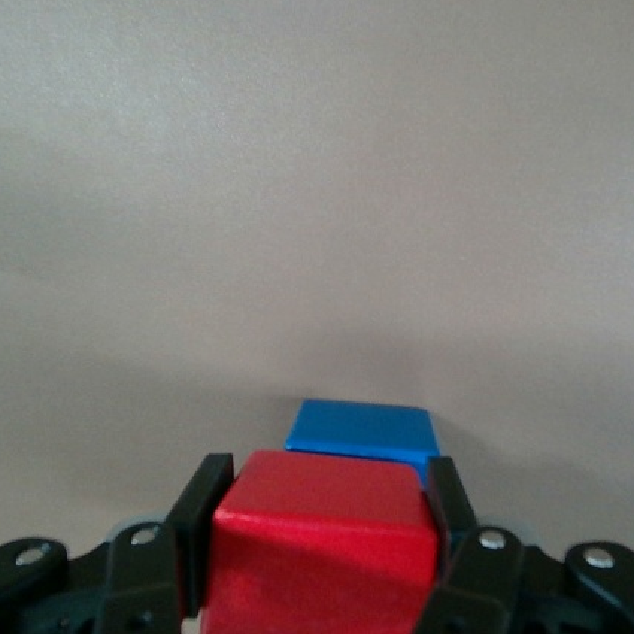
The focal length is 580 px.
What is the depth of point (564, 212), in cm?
22.0
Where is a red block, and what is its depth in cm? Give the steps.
Position in the image: (325, 558)
Opposite edges: (211, 542), (437, 542)
Apparent span = 437 - 211 = 226 px
Real span ≈ 5.0 cm
Distance = focal length · real span / apparent span = 580 · 5.0 / 226 = 12.8 cm
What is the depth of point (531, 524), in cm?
22.9
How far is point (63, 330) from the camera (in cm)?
22.3
